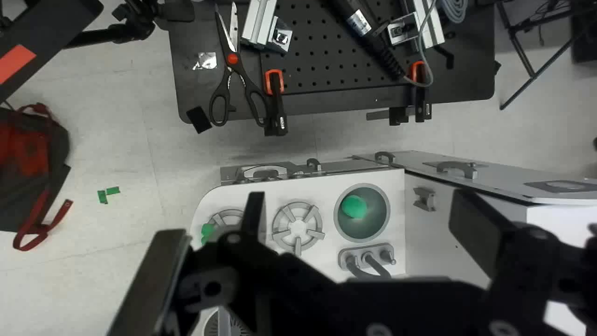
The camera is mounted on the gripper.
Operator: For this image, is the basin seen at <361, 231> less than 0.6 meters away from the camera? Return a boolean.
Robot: False
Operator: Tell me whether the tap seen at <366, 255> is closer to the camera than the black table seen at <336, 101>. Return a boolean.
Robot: False
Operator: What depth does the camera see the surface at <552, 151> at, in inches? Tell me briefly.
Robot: The surface at <552, 151> sits 65.2 inches from the camera.
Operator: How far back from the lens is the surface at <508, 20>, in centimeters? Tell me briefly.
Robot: The surface at <508, 20> lies at roughly 143.4 centimeters from the camera.
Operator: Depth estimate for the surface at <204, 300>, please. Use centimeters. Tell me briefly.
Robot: The range from the camera to the surface at <204, 300> is 11.3 centimeters.
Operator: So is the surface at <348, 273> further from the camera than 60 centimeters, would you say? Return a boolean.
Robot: True
